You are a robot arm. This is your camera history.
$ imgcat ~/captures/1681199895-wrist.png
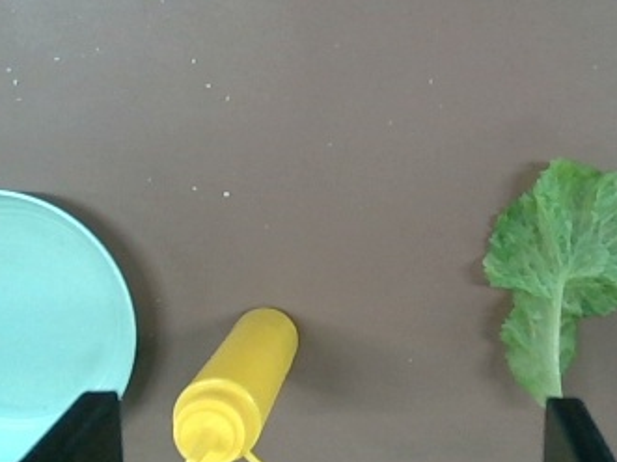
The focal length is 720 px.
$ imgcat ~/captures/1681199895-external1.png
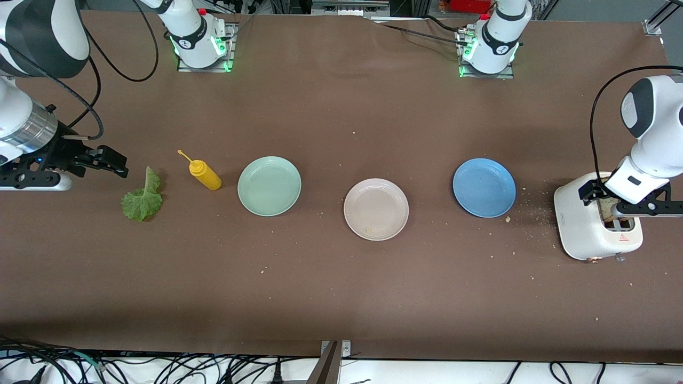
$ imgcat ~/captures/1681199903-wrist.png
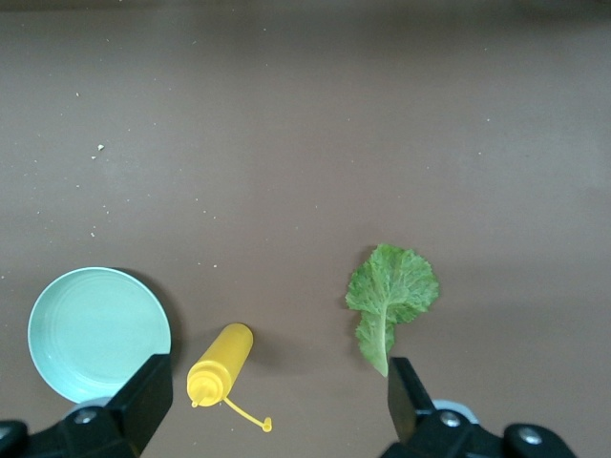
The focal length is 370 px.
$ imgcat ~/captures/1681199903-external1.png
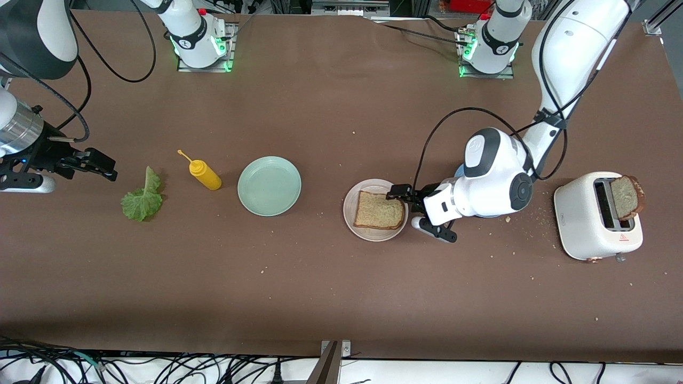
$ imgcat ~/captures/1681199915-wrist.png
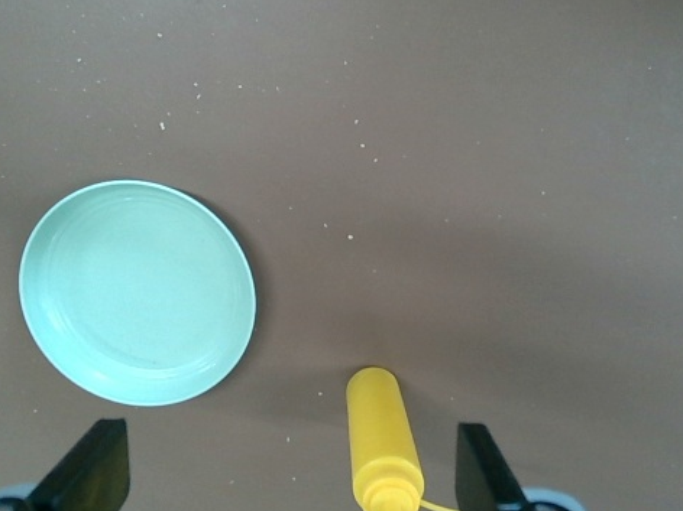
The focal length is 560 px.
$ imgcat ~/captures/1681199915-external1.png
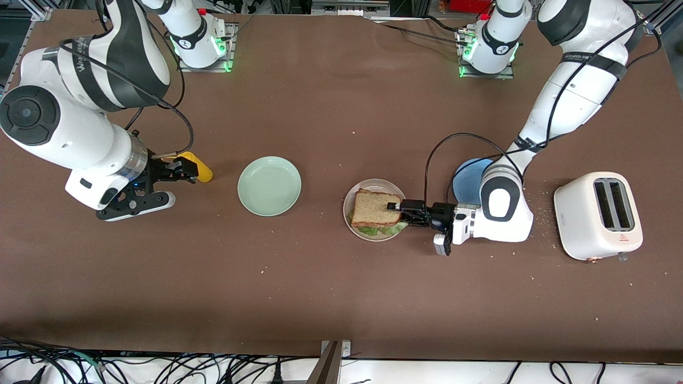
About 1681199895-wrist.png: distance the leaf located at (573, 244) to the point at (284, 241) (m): 0.201
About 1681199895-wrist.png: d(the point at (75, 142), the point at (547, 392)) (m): 0.369
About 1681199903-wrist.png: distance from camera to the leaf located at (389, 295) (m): 0.495
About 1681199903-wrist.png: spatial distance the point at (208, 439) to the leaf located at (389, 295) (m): 0.339
